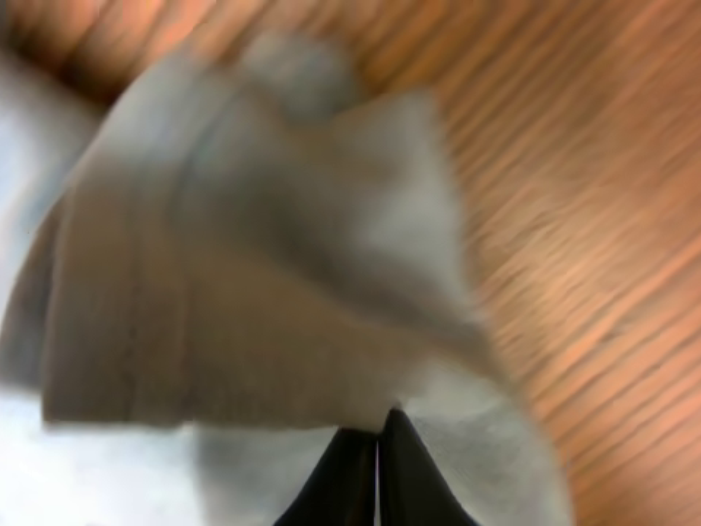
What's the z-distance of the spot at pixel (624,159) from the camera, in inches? 4.9
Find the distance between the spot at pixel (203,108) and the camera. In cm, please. 12.0
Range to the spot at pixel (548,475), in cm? 17.7
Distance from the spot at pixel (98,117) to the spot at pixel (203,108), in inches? 1.1
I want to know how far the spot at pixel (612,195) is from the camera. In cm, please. 12.9
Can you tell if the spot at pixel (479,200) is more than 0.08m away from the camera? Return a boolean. true
